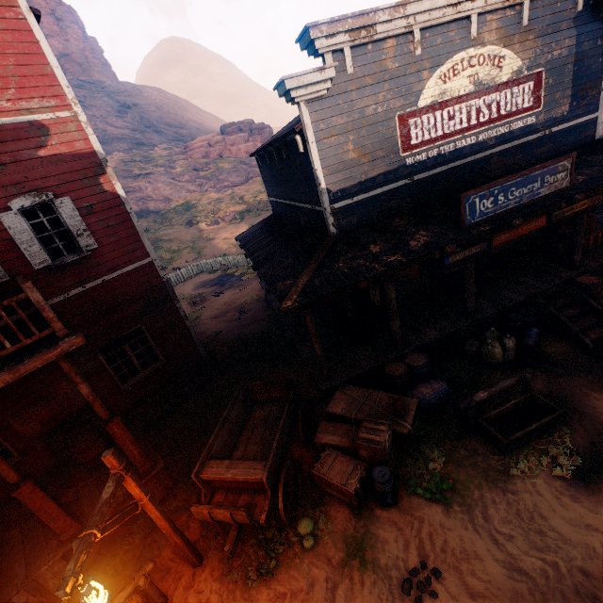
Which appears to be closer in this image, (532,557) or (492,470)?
(532,557)

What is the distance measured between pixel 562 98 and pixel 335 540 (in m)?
13.7

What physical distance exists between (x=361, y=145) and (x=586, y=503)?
882 centimetres

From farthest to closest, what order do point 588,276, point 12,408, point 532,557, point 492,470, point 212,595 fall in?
point 588,276 → point 12,408 → point 492,470 → point 212,595 → point 532,557

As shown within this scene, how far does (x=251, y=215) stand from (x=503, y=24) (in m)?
28.4

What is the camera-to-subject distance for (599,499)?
5.23 metres

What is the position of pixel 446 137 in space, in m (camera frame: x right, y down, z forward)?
(4.16, -4.73, 8.67)

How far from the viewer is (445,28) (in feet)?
25.1

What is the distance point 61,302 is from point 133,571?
6.45m

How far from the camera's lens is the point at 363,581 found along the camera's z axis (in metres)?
5.12

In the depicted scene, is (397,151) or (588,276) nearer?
(397,151)

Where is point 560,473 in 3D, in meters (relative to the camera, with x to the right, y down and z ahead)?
(4.89, 3.25, 5.70)

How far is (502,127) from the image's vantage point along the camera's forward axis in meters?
9.09

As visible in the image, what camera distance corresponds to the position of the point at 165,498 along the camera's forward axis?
759cm

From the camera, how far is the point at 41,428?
791 centimetres

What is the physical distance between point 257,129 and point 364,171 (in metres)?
56.9

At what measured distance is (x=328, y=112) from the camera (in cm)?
752

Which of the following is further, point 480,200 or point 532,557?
point 480,200

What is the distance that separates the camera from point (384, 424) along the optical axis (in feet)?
21.3

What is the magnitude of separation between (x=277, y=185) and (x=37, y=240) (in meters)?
8.26

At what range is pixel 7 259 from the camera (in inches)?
279

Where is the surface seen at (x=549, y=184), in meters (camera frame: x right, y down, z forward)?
(6.45, -3.05, 7.83)

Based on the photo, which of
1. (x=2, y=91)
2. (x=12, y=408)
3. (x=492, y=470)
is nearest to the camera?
(x=492, y=470)
